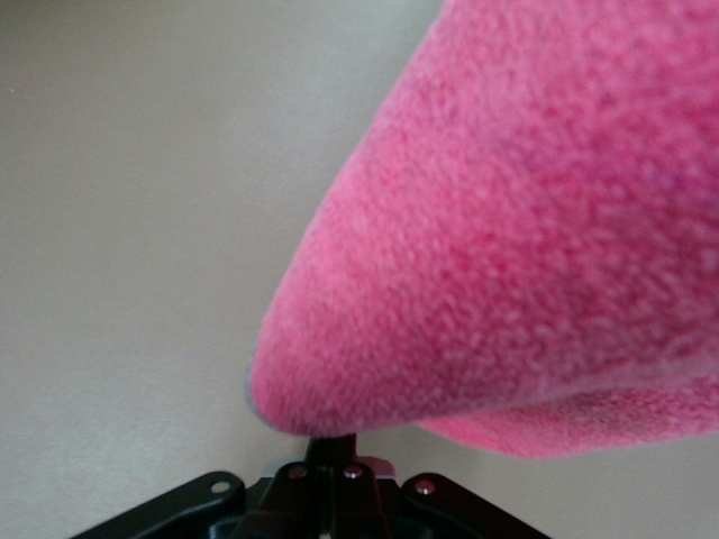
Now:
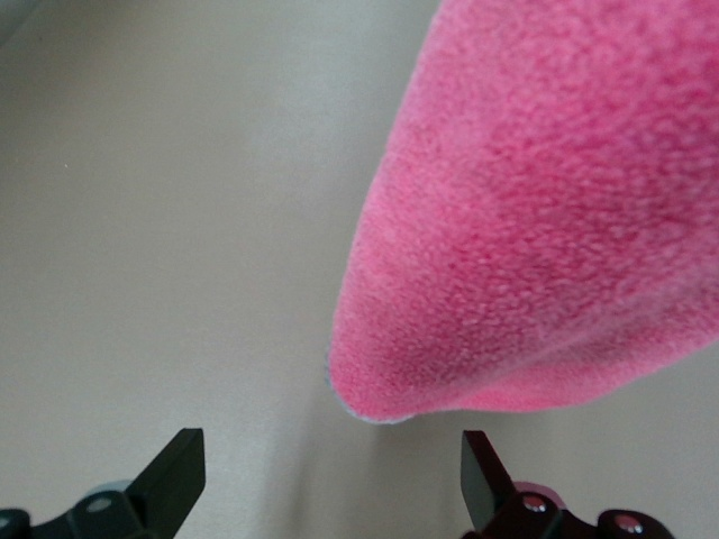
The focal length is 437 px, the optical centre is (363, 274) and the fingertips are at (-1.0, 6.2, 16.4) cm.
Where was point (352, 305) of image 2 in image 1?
[292, 310]
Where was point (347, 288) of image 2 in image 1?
[289, 287]
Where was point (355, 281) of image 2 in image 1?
[302, 279]
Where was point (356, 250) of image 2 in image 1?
[310, 241]
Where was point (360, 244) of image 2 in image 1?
[316, 233]
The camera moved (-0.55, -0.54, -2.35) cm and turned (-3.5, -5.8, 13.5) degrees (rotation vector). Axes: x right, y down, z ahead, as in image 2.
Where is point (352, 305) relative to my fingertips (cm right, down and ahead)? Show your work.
In image 1: (292, 310)
Lens distortion: small
Corrected for the turn = (292, 310) rotated by (3.5, 5.8, -13.5) degrees = (344, 293)
Shift in y = 293 - 305 = -12 px
Pixels from centre = 293 - 274 = 19 px
Depth = (focal length × move down - pixels from centre × move ahead) / shift = (437 × (-0.54) - 19 × (-2.35)) / (-12) = (-235.98 - (-44.65)) / (-12) = -191.33 / (-12) = 15.9 cm
Right of the camera = (x - centre x) × depth / focal length = (352 - 363) × 15.9 / 437 = -0.4 cm
Down from the camera = (y - centre y) × depth / focal length = (305 - 274) × 15.9 / 437 = 1.1 cm
From the fingertips = (right, down, depth) - fingertips = (-0.4, 1.1, 15.9) - (-1.0, 6.2, 16.4) = (0.6, -5.1, -0.5) cm
Would the fingertips close on that exact spot? no
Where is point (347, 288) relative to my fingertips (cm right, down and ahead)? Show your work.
In image 1: (289, 287)
Lens distortion: small
Corrected for the turn = (289, 287) rotated by (3.5, 5.8, -13.5) degrees = (335, 272)
Shift in y = 272 - 288 = -16 px
Pixels from centre = 272 - 274 = -2 px
Depth = (focal length × move down - pixels from centre × move ahead) / shift = (437 × (-0.54) - (-2) × (-2.35)) / (-16) = (-235.98 - 4.7) / (-16) = -240.68 / (-16) = 15.0 cm
Right of the camera = (x - centre x) × depth / focal length = (347 - 363) × 15.0 / 437 = -0.5 cm
Down from the camera = (y - centre y) × depth / focal length = (288 - 274) × 15.0 / 437 = 0.5 cm
From the fingertips = (right, down, depth) - fingertips = (-0.5, 0.5, 15.0) - (-1.0, 6.2, 16.4) = (0.5, -5.7, -1.4) cm
Would the fingertips close on that exact spot? no
